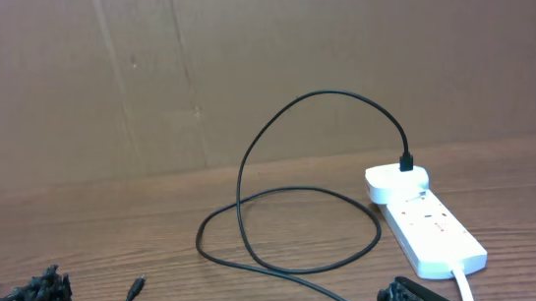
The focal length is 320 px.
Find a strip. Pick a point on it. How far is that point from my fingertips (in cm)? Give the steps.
Where the fingertips would meet: at (232, 291), depth ≈ 9.5 cm
Strip: at (423, 220), depth ≈ 35.3 cm
Ahead = object depth - fingertip depth = 35.3 - 9.5 = 25.8 cm
Right of the fingertips ≈ 21.2 cm
Down from the fingertips ≈ 1.7 cm
Straight-line distance = √(ahead² + right² + down²) = √(25.8² + 21.2² + 1.7²) = 33.4 cm
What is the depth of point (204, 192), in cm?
57.1
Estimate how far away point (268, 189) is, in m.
0.532
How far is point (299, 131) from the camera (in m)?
0.609
